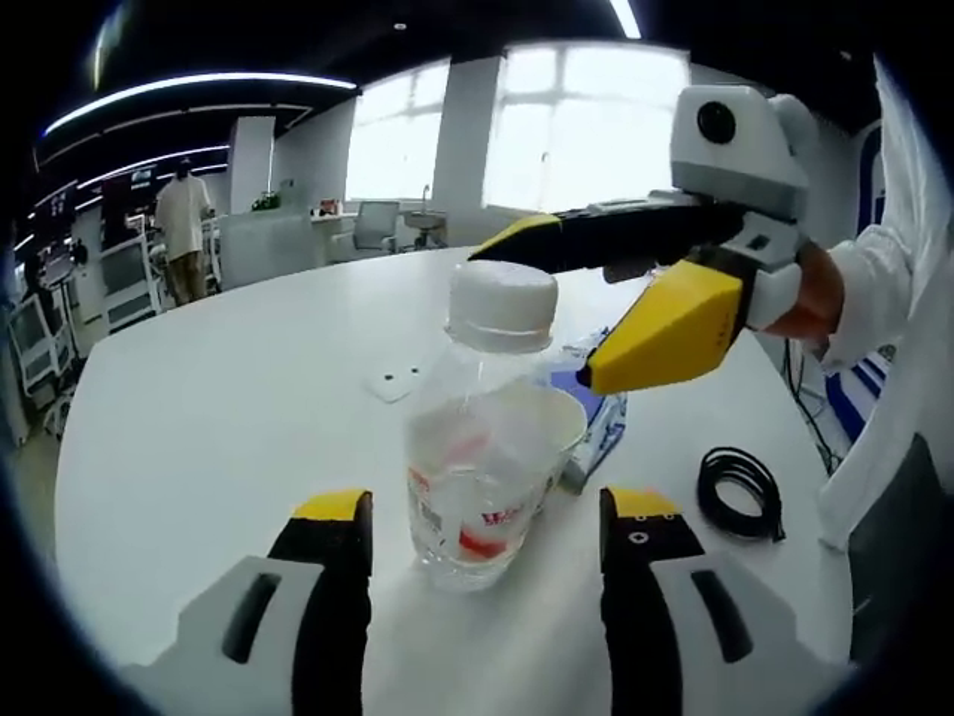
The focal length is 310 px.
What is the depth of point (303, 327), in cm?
43.3
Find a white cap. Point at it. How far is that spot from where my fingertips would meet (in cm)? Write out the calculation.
Where the fingertips would meet: at (480, 475), depth ≈ 12.4 cm
White cap: at (501, 309), depth ≈ 8.1 cm
Forward = object depth − fingertip depth = 8.1 − 12.4 = -4.3 cm
Right of the fingertips ≈ 0.6 cm
Down from the fingertips ≈ -6.2 cm
Total distance = √(forward² + right² + down²) = √((-4.3)² + 0.6² + (-6.2)²) = 7.6 cm
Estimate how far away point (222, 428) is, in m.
0.22
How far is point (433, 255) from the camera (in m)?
1.02
